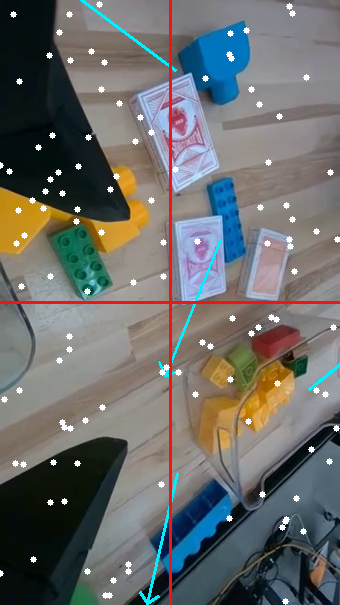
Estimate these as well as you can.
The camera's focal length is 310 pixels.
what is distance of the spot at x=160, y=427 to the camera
0.396 metres
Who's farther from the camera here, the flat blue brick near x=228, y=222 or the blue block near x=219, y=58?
the flat blue brick
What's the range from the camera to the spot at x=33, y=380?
0.294 metres
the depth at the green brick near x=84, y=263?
0.278 metres
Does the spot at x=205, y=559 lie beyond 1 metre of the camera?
no
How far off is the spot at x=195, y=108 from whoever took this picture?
0.301 metres
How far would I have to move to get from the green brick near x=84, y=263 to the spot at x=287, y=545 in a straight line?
3.305 metres
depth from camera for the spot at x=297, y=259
0.473 metres
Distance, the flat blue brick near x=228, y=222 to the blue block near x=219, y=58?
0.159 metres
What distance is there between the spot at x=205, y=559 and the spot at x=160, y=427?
0.270 metres
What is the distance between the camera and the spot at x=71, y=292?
0.296 metres
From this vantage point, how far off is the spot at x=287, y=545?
2.591 metres
